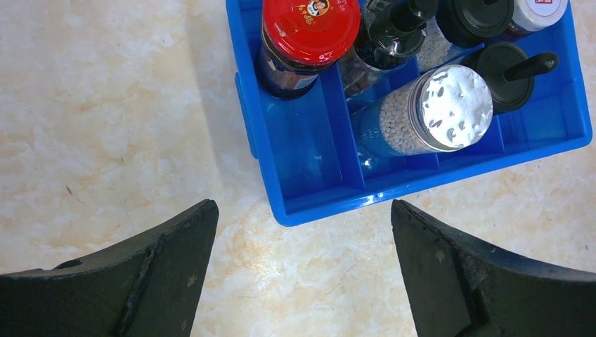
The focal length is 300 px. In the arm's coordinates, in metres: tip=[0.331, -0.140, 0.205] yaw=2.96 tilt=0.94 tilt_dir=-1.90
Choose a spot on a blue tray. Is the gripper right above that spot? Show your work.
Blue tray: at (319, 186)
Going straight down, the gripper lands at: (277, 199)
Offset right in the picture: about 0.058 m
Offset up in the picture: about 0.011 m
Picture right, in the arm's axes = (cos(yaw), sin(yaw)) = (cos(2.96), sin(2.96)) = (-0.984, 0.181)
Picture up, in the arm's axes = (-sin(yaw), cos(yaw)) = (-0.181, -0.984)
Move = offset right * picture right + offset up * picture up = 0.058 * (-0.984, 0.181) + 0.011 * (-0.181, -0.984) = (-0.059, 0.000) m
New position = tip + move = (0.331, -0.140) + (-0.059, 0.000) = (0.272, -0.140) m
Length of the move = sqrt((-0.059)^2 + 0.000^2) = 0.059 m
Lined up (within 0.02 m)? 0.059 >= 0.02, so no
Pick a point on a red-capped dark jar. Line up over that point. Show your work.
Red-capped dark jar: at (309, 28)
Going straight down, the gripper lands at: (277, 199)
Offset right in the picture: about 0.012 m
Offset up in the picture: about 0.113 m
Picture right, in the arm's axes = (cos(yaw), sin(yaw)) = (cos(2.96), sin(2.96)) = (-0.984, 0.181)
Picture up, in the arm's axes = (-sin(yaw), cos(yaw)) = (-0.181, -0.984)
Move = offset right * picture right + offset up * picture up = 0.012 * (-0.984, 0.181) + 0.113 * (-0.181, -0.984) = (-0.032, -0.109) m
New position = tip + move = (0.331, -0.140) + (-0.032, -0.109) = (0.299, -0.249) m
Length of the move = sqrt((-0.032)^2 + (-0.109)^2) = 0.114 m
Already lined up (within 0.02 m)? 0.114 >= 0.02, so no
